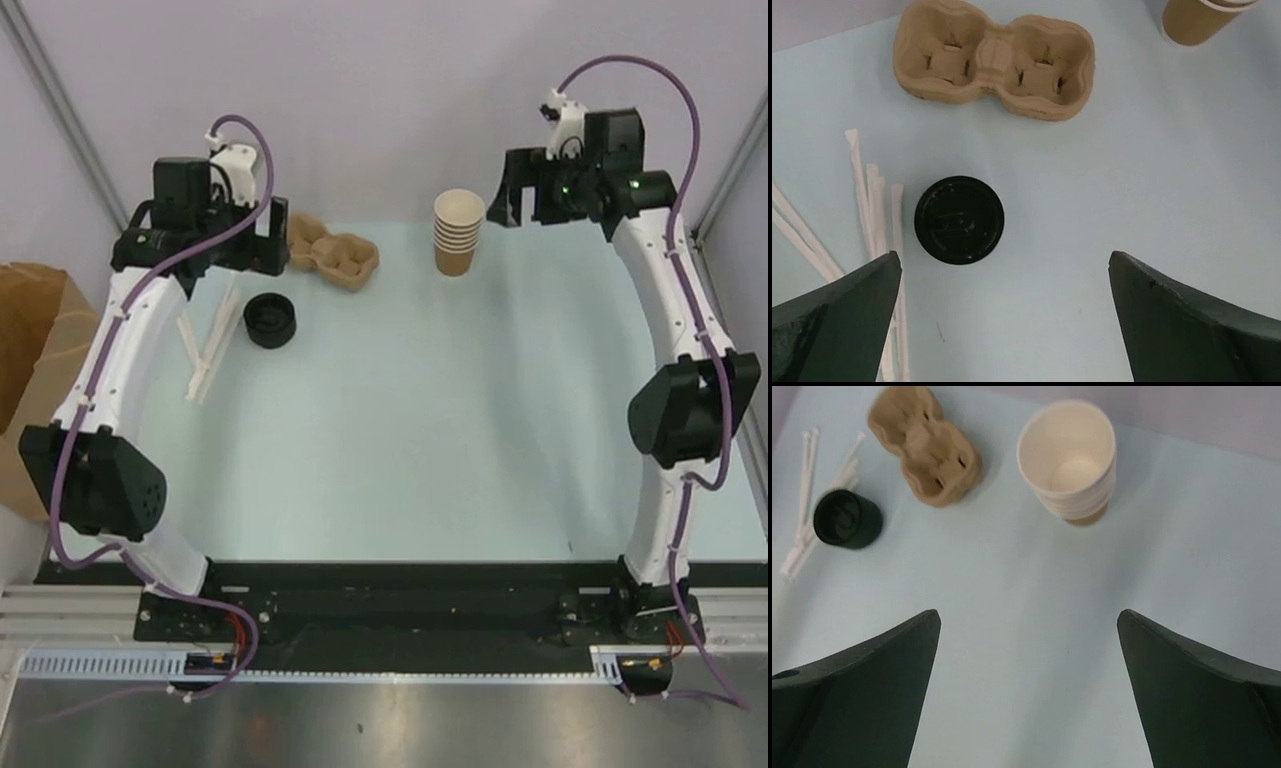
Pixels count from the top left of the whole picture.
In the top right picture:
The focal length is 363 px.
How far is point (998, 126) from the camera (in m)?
0.44
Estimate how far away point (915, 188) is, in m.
0.43
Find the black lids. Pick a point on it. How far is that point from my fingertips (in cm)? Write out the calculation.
Where the fingertips would meet: at (1002, 260), depth ≈ 14.9 cm
Black lids: at (959, 220), depth ≈ 38.2 cm
Ahead = object depth − fingertip depth = 38.2 − 14.9 = 23.3 cm
Right of the fingertips ≈ -4.9 cm
Down from the fingertips ≈ -1.4 cm
Total distance = √(ahead² + right² + down²) = √(23.3² + (-4.9)² + (-1.4)²) = 23.9 cm
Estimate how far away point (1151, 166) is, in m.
0.43
